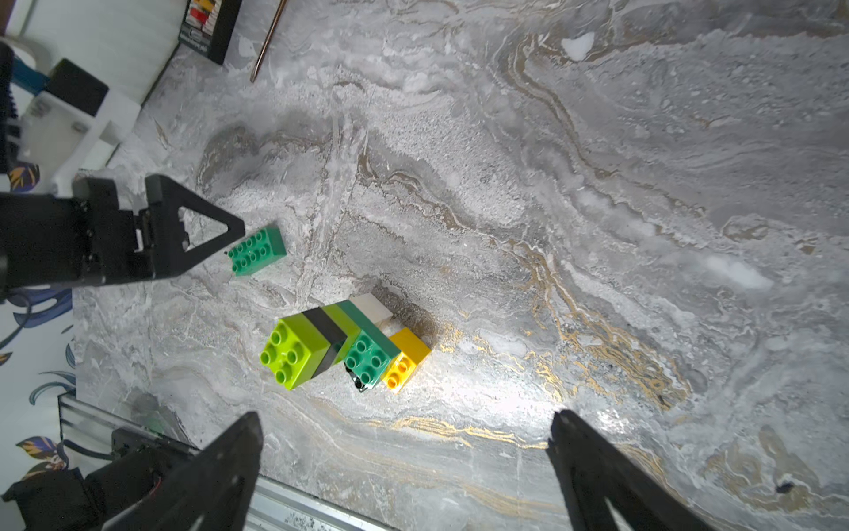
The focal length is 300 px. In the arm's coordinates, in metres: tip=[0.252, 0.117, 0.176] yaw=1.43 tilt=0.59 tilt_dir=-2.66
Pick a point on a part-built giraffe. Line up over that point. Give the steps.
Part-built giraffe: at (339, 346)
Where the gripper would land: (486, 325)
Offset right in the picture ~ -0.091 m
Offset up in the picture ~ -0.006 m
Picture right, in the arm's axes = (cos(yaw), sin(yaw)) = (cos(1.43), sin(1.43)) = (0.140, 0.990)
Picture up, in the arm's axes = (-sin(yaw), cos(yaw)) = (-0.990, 0.140)
Move = offset right * picture right + offset up * picture up = -0.091 * (0.140, 0.990) + (-0.006) * (-0.990, 0.140) = (-0.007, -0.091) m
New position = tip + move = (0.252, 0.117) + (-0.007, -0.091) = (0.245, 0.026) m
Length of the move = sqrt((-0.007)**2 + (-0.091)**2) = 0.091 m
Lined up already (within 0.02 m)? 0.091 >= 0.02, so no
